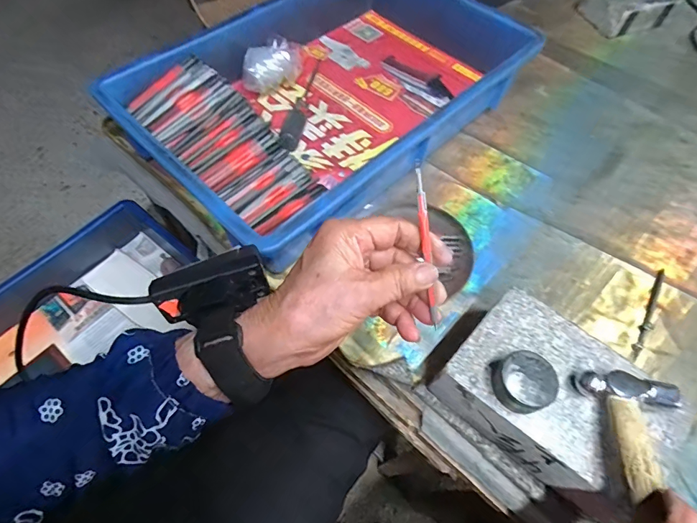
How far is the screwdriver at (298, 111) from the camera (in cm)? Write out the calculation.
Edges: (319, 59), (287, 150)
Physical span parallel to the image plane ≈ 11.9 cm
Apparent span = sqrt((319 - 287)^2 + (150 - 59)^2) = 96 px
Focal length ≈ 410 px
Depth = focal length * physical span / apparent span = 410 * 11.9 / 96 = 50.8 cm
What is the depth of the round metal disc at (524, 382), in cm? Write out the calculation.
Edges: (490, 383), (559, 383)
Physical span parallel to the image plane ≈ 4.7 cm
Apparent span = 559 - 490 = 69 px
Depth = focal length * physical span / apparent span = 410 * 4.7 / 69 = 27.9 cm
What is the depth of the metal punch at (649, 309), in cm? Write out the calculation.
Edges: (664, 270), (632, 362)
Physical span parallel to the image plane ≈ 9.0 cm
Apparent span = sqrt((664 - 632)^2 + (362 - 270)^2) = 97 px
Depth = focal length * physical span / apparent span = 410 * 9.0 / 97 = 38.0 cm
